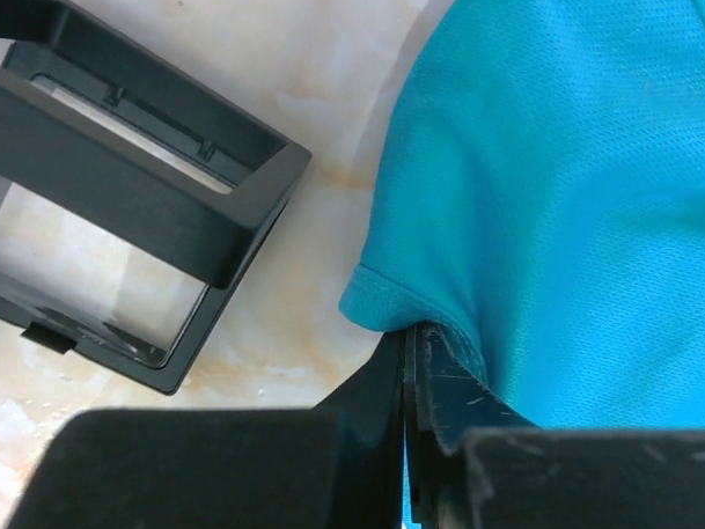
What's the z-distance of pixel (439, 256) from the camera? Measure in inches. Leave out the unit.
5.4
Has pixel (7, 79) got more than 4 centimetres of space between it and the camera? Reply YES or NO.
YES.
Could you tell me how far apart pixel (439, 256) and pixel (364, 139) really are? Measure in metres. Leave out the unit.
0.038
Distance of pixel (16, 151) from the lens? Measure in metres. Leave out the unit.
0.067
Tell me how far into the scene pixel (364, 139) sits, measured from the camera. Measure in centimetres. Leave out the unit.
13.6
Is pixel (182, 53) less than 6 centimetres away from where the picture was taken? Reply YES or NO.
NO.
